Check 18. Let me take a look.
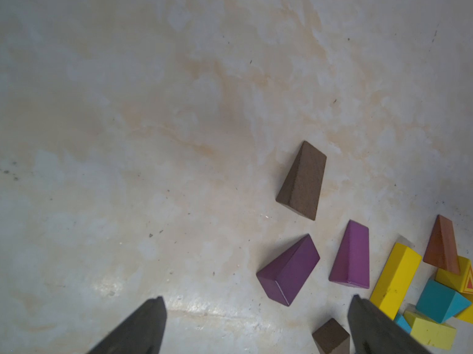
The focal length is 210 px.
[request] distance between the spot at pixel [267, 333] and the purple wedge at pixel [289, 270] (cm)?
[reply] Roughly 6.8 centimetres
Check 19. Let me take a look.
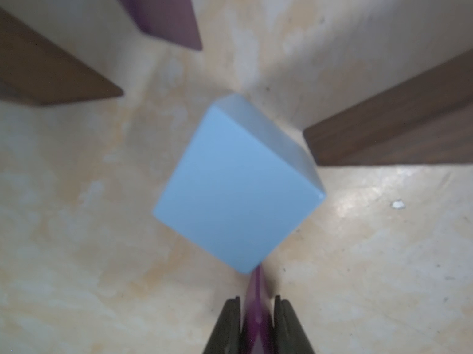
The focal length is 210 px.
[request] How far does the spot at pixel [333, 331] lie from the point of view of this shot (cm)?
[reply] Roughly 9.8 centimetres
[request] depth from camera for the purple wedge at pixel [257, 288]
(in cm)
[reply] Roughly 7.7 centimetres
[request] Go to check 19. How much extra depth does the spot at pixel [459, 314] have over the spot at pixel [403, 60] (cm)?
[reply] Roughly 2.9 centimetres
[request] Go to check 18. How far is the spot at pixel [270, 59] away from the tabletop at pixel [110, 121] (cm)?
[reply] Roughly 13.3 centimetres
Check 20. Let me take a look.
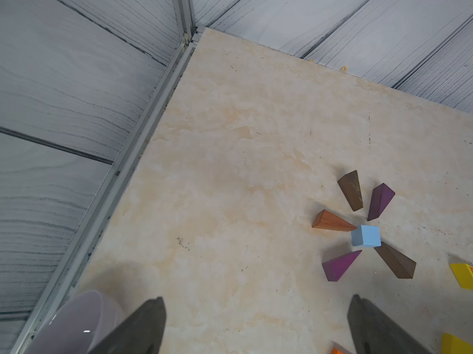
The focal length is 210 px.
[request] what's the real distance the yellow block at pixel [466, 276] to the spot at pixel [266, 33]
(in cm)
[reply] Roughly 56.5 centimetres
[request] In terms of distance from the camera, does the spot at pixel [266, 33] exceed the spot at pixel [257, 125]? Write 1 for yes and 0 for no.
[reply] 1
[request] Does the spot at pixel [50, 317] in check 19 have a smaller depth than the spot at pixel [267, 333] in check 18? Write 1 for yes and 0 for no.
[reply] 1
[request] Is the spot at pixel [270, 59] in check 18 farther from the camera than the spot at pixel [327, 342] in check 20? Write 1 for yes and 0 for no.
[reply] 0
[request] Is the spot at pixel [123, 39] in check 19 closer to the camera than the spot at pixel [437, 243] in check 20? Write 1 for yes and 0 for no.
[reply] 1
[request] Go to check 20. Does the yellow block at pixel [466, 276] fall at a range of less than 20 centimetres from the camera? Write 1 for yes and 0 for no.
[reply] 0
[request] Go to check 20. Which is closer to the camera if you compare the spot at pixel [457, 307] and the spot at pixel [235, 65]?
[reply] The spot at pixel [457, 307]
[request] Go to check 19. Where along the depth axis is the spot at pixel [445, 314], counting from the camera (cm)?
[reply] Roughly 8.3 centimetres
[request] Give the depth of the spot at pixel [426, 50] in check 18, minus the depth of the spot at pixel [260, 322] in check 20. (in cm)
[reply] -6.3 centimetres
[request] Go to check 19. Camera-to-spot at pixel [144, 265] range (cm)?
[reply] Roughly 9.9 centimetres
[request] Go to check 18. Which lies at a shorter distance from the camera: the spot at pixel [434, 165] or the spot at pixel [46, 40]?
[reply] The spot at pixel [46, 40]
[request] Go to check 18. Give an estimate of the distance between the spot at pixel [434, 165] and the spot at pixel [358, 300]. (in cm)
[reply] Roughly 24.4 centimetres
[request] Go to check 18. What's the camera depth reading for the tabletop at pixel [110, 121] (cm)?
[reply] Roughly 15.2 centimetres
